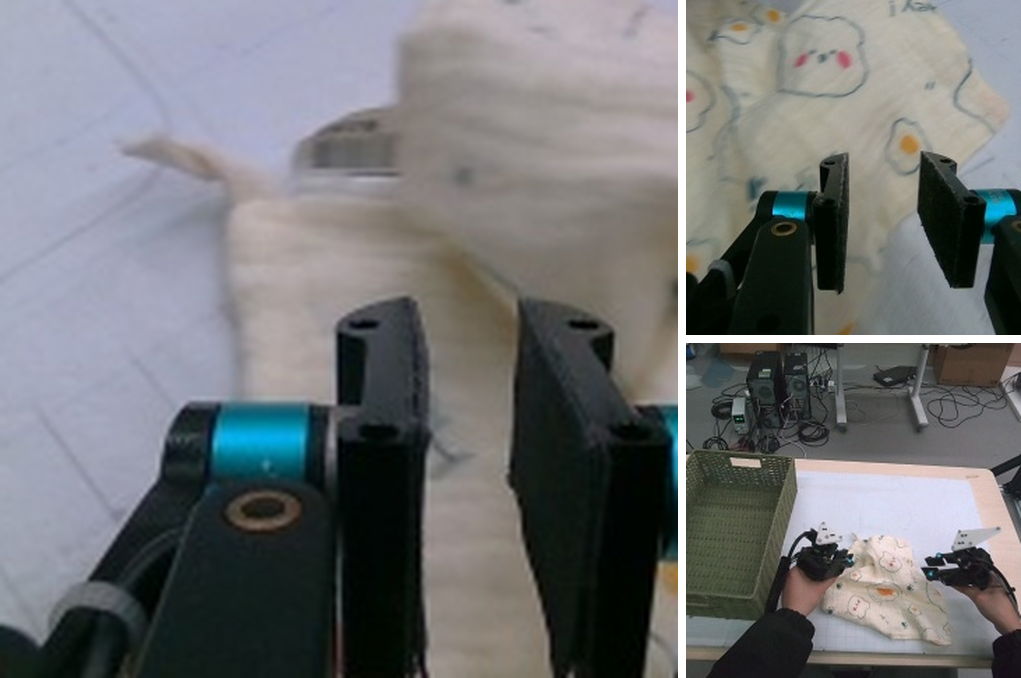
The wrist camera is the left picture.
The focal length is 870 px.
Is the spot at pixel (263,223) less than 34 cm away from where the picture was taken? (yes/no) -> yes
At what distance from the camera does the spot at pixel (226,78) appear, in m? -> Maybe 0.212 m.
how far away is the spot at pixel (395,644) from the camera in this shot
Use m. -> I'd say 0.081 m.
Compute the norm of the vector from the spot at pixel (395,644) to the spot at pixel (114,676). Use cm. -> Around 2.9 cm, point to point.
